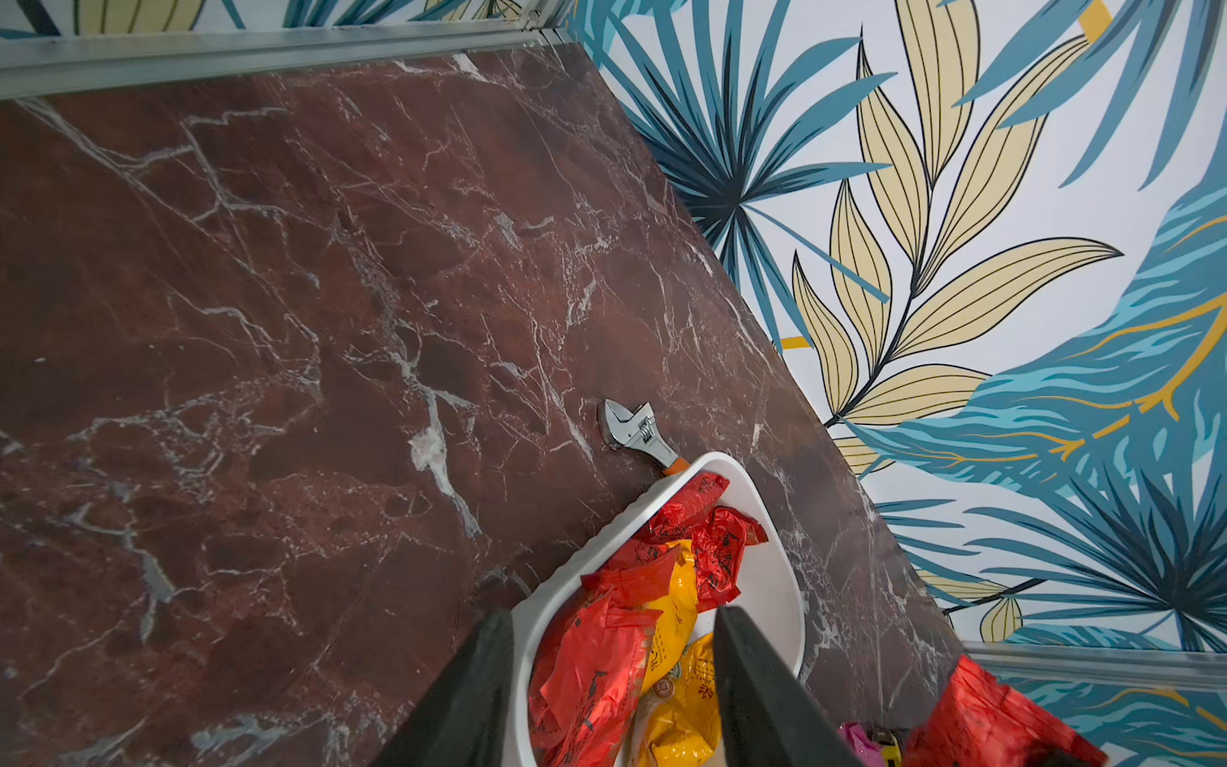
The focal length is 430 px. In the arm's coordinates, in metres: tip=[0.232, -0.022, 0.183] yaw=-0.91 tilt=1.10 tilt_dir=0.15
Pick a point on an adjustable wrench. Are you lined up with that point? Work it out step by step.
Adjustable wrench: pixel (634, 433)
Where the gripper would land if lowered vertically: (367, 607)
Offset right in the image ~ 0.172 m
Offset up in the image ~ 0.117 m
Image right, in the arm's axes = (cos(yaw), sin(yaw)) = (cos(-0.91), sin(-0.91)) = (0.614, -0.790)
Image up, in the arm's axes = (-sin(yaw), cos(yaw)) = (0.790, 0.614)
Move = offset right * image right + offset up * image up = 0.172 * (0.614, -0.790) + 0.117 * (0.790, 0.614) = (0.198, -0.064) m
Goal = tip + move = (0.232, -0.022) + (0.198, -0.064) = (0.430, -0.086) m
Length of the move = sqrt(0.198**2 + (-0.064)**2) = 0.208 m
Lined up (within 0.02 m)? 0.208 >= 0.02, so no
